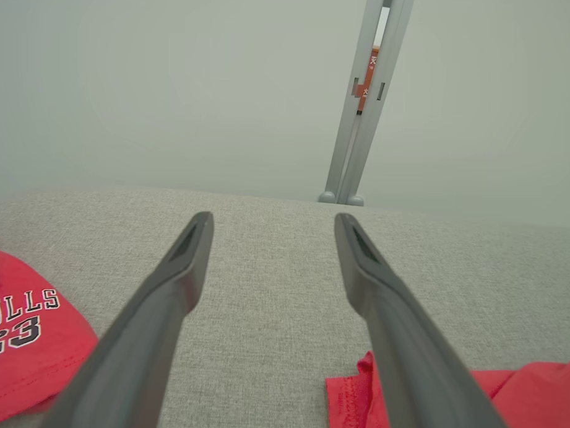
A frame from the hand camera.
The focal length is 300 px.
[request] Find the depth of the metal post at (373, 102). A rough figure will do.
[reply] Somewhere near 0.63 metres.
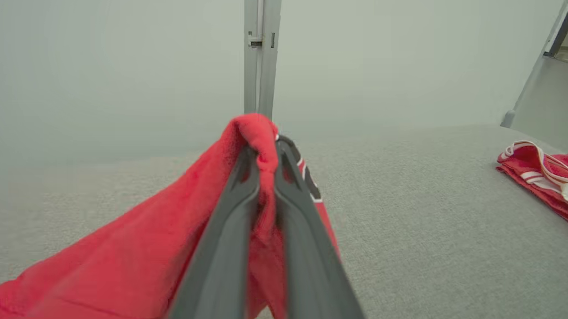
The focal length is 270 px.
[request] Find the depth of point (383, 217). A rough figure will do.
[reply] Somewhere near 0.33 metres.
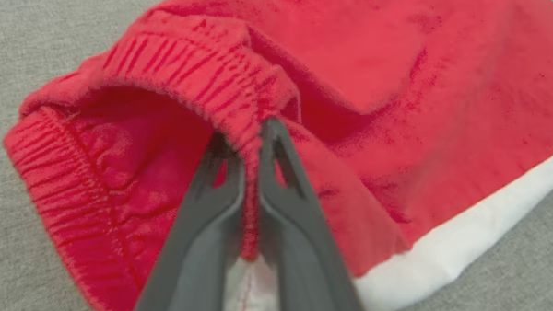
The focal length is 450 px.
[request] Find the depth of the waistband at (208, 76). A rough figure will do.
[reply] Somewhere near 0.09 metres.
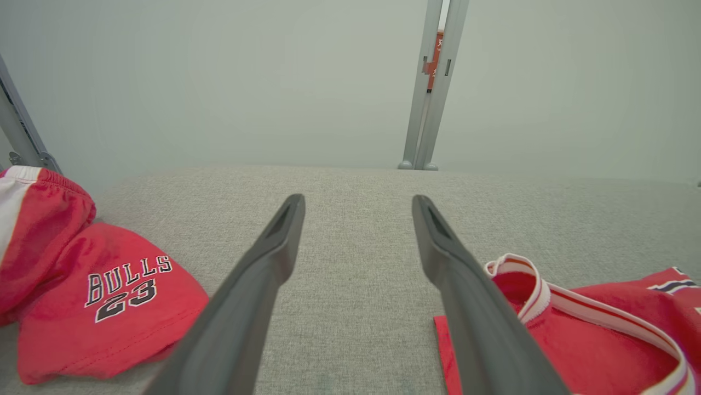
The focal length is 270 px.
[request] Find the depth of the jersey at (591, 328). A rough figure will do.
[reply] Somewhere near 0.17 metres.
